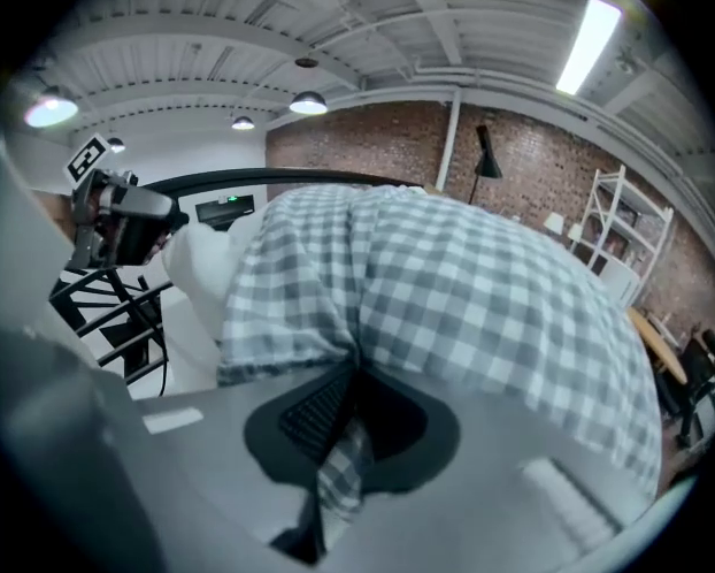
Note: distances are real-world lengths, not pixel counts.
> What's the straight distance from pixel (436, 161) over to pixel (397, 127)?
3.1ft
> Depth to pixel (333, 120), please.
9.3ft
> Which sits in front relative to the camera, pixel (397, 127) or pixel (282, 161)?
pixel (397, 127)
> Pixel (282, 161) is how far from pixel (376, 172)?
11.4ft
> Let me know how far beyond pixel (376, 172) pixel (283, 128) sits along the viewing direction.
3.0ft
